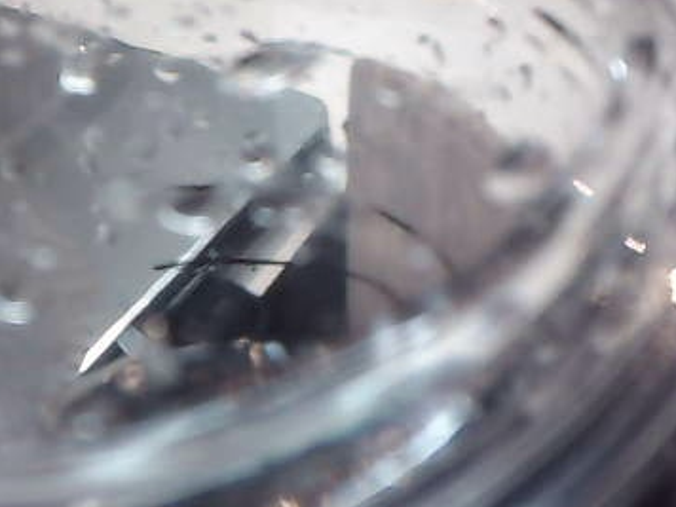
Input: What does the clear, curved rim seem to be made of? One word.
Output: Glass or plastic, unclear
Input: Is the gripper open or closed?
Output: No gripper can be made out in this photo, so I can't tell.
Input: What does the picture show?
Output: A blurry close-up through a clear, curved surface dotted with droplet-like spots, with grey and brownish panels, dark angular shapes and a thin dark line behind it.
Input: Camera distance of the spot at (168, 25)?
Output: 29.2 cm.
